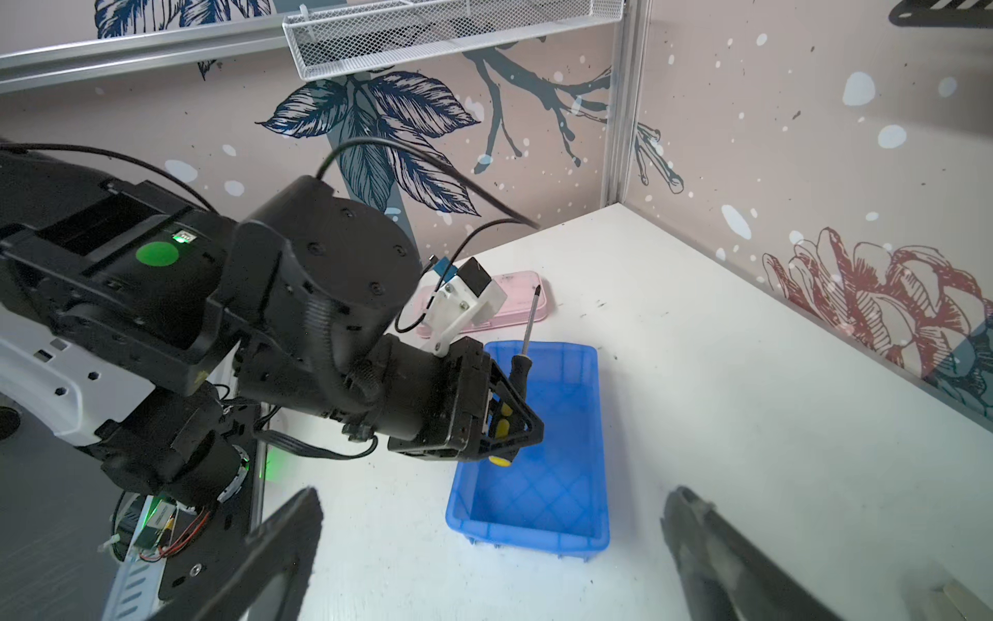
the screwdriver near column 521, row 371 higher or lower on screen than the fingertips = higher
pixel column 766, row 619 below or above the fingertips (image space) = below
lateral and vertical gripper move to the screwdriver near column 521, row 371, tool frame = 2 cm right, then 9 cm down
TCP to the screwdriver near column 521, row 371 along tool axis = 18 cm
